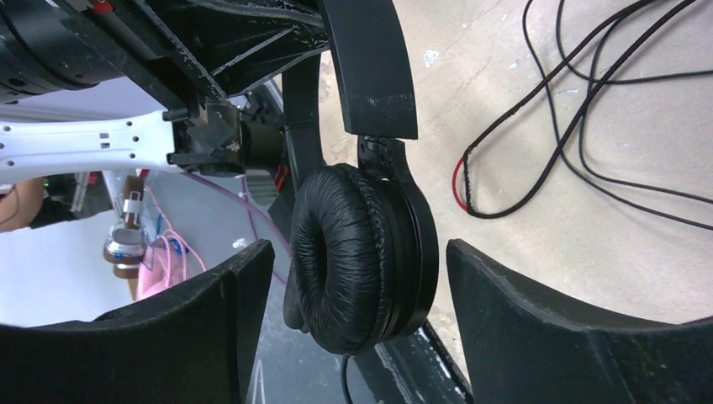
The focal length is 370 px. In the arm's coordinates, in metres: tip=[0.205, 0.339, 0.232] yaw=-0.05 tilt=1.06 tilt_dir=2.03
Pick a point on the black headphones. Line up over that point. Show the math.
Black headphones: pixel (362, 279)
Going straight down, the gripper lands at: (359, 245)
Gap right in the picture ~ 0.025 m
Gap up in the picture ~ -0.006 m
Picture right, in the arm's axes = (cos(yaw), sin(yaw)) = (cos(-0.05), sin(-0.05)) = (0.999, -0.050)
Picture up, in the arm's axes = (-sin(yaw), cos(yaw)) = (0.050, 0.999)
Move = gap right * picture right + gap up * picture up = 0.025 * (0.999, -0.050) + (-0.006) * (0.050, 0.999) = (0.025, -0.007) m
New position = tip + move = (0.205, 0.339) + (0.025, -0.007) = (0.230, 0.332) m
Distance to move = sqrt(0.025**2 + (-0.007)**2) = 0.026 m
Lined up to begin with (within 0.02 m)? 0.026 >= 0.02, so no
